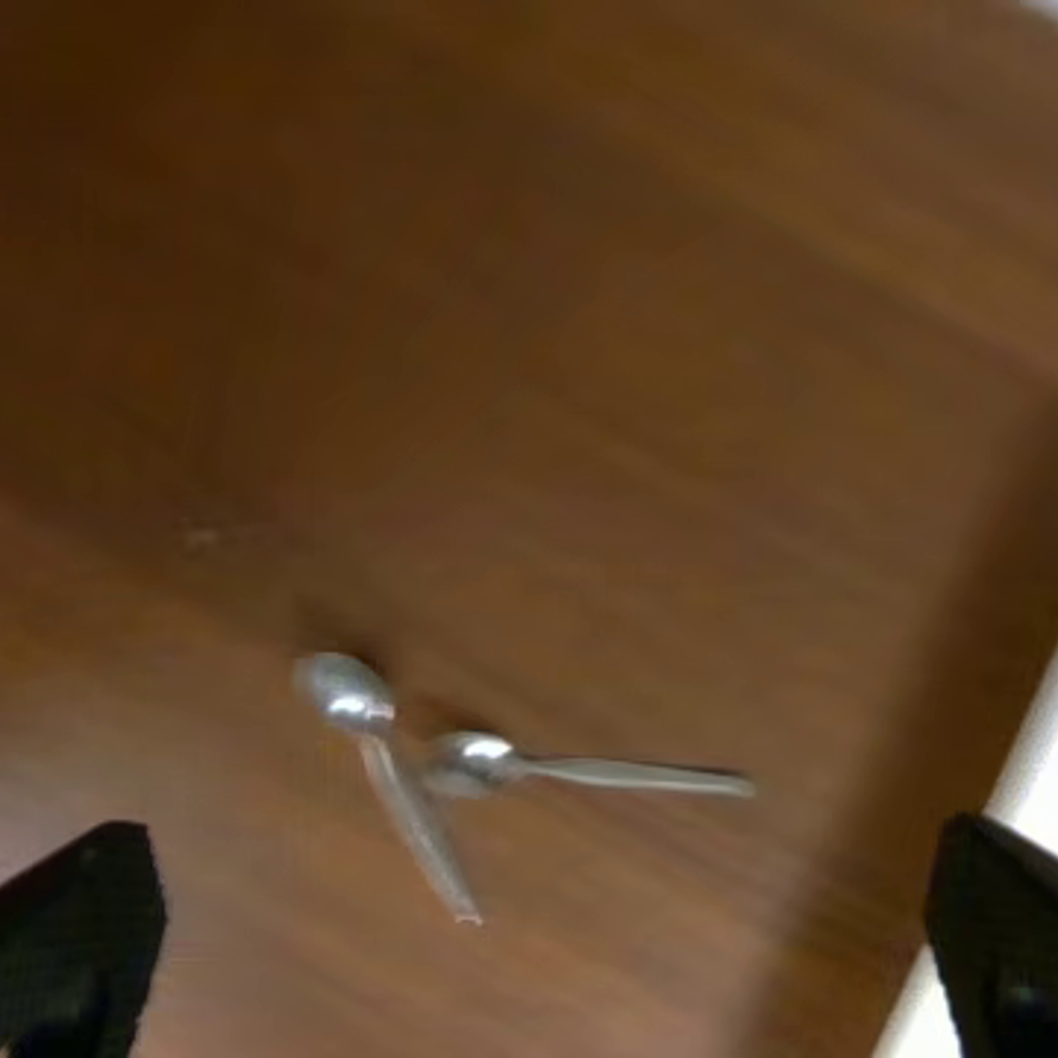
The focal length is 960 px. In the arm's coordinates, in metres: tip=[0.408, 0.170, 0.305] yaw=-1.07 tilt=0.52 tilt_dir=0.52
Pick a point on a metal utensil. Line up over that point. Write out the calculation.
Metal utensil: at (336, 680)
Spot straight below the gripper: (555, 655)
Offset right in the image ≈ -0.094 m
Offset up in the image ≈ -0.011 m
Image right, in the arm's axes = (cos(yaw), sin(yaw)) = (cos(-1.07), sin(-1.07)) = (0.480, -0.877)
Image up, in the arm's axes = (-sin(yaw), cos(yaw)) = (0.877, 0.480)
Move = offset right × image right + offset up × image up = -0.094 × (0.480, -0.877) + (-0.011) × (0.877, 0.480) = (-0.055, 0.077) m
New position = tip + move = (0.408, 0.170) + (-0.055, 0.077) = (0.353, 0.247) m
Length of the move = √((-0.055)² + 0.077²) = 0.095 m
Lined up already (within 0.02 m)? 0.095 ≥ 0.02, so no
